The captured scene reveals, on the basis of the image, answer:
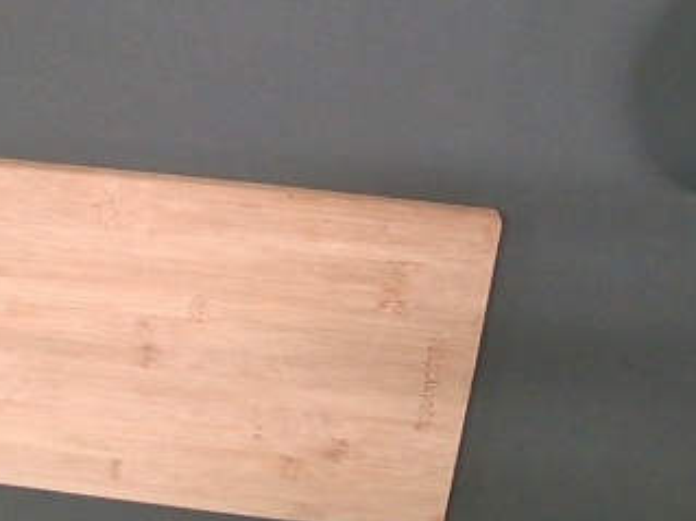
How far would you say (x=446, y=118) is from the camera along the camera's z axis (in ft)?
1.67

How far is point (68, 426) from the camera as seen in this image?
0.57 m

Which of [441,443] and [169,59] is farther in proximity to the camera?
[441,443]

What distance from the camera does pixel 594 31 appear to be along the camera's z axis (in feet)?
1.62

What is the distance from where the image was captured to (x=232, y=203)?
0.51m

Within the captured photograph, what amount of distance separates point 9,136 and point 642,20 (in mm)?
380

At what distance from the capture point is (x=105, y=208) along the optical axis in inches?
20.22

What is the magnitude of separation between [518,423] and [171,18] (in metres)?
0.35

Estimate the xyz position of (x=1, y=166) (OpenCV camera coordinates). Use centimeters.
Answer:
(-21.5, -5.8, 50.5)

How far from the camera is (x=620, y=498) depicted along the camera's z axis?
1.975 ft

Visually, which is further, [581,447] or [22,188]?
[581,447]

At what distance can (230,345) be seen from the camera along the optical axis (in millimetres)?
547

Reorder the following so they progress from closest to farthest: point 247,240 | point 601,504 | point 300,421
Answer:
point 247,240 → point 300,421 → point 601,504

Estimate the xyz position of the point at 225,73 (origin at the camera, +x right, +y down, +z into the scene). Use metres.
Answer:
(-0.073, -0.111, 0.498)

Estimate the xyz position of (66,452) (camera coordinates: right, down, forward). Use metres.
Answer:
(-0.198, 0.135, 0.577)

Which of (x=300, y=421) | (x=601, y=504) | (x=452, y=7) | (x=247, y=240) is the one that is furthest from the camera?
(x=601, y=504)

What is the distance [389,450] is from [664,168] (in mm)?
249

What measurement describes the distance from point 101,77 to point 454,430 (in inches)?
12.63

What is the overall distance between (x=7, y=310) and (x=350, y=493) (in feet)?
0.87

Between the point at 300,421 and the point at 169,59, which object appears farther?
the point at 300,421

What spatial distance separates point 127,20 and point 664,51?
1.014 feet

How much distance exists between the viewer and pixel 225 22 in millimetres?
489

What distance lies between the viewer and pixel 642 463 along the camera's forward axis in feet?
1.95
